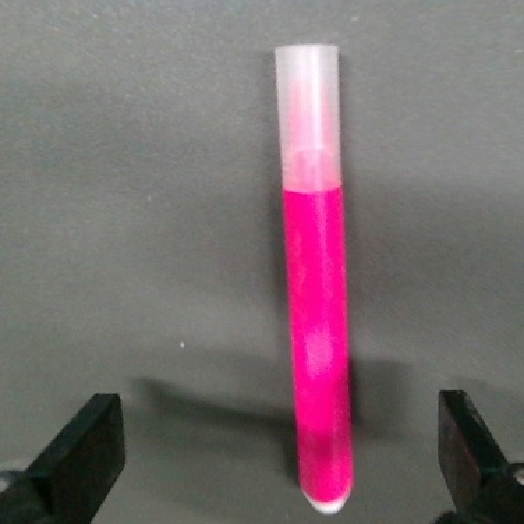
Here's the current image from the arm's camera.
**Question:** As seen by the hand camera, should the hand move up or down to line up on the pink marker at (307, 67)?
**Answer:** up

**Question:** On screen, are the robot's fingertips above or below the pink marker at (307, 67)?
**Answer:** below

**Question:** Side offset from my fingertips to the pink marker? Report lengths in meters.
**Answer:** right 0.008

